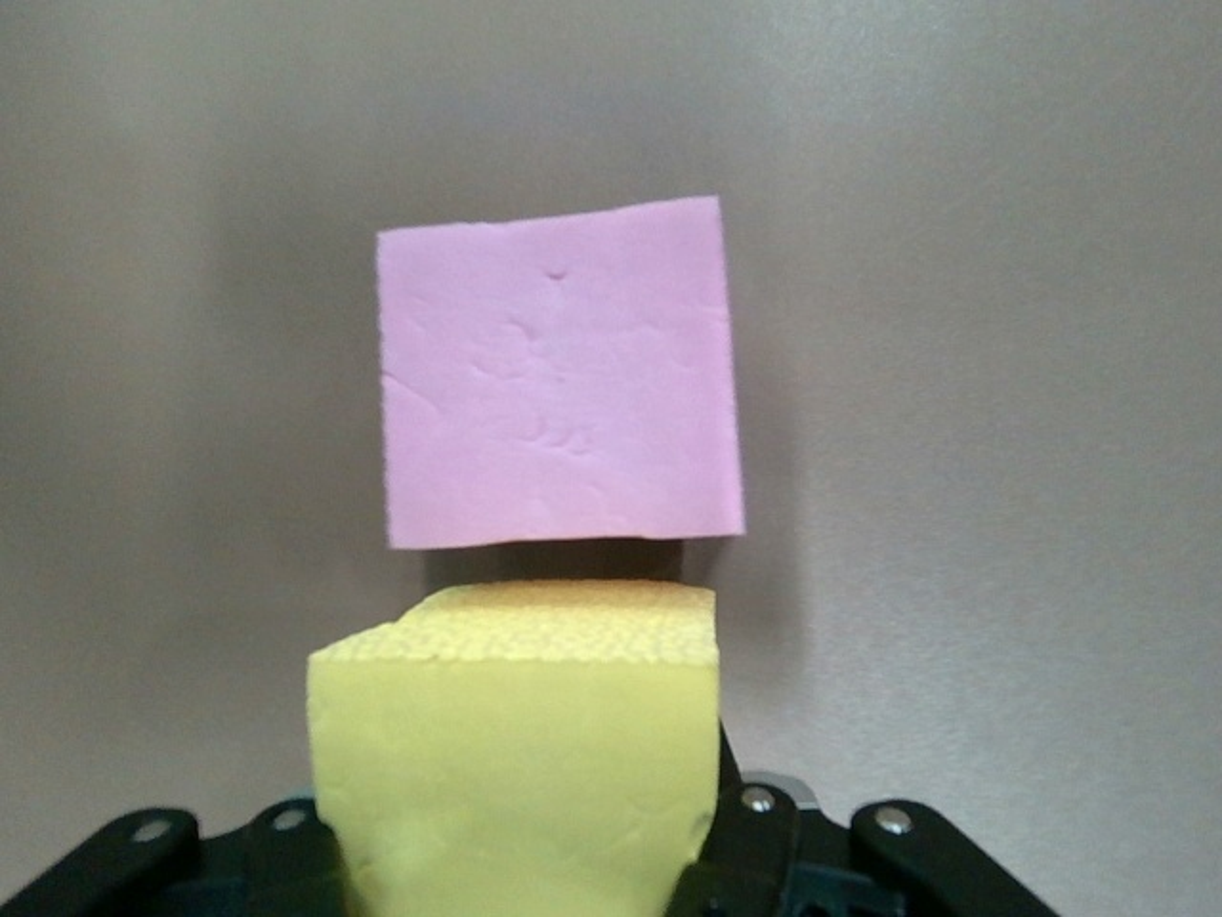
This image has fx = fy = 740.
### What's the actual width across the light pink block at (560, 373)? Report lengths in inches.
2.5 in

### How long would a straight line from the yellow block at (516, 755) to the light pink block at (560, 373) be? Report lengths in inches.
2.6 in

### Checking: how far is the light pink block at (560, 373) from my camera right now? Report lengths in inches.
5.2 in

